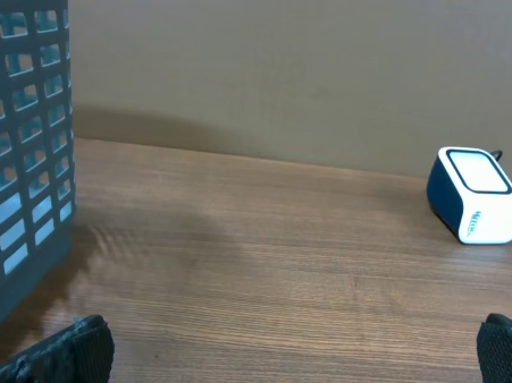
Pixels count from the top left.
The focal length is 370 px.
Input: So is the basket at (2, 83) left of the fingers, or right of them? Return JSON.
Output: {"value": "left"}
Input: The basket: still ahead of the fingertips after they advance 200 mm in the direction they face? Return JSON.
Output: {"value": false}
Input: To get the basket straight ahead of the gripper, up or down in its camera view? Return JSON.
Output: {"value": "up"}
